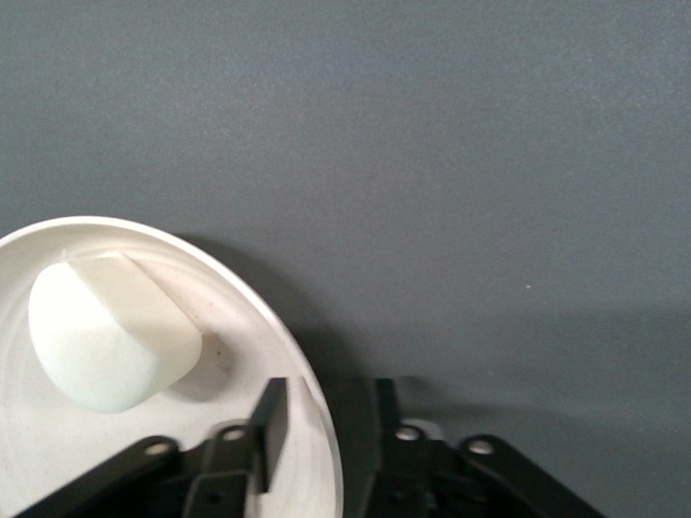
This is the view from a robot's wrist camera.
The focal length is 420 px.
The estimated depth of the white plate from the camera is 0.20 meters.
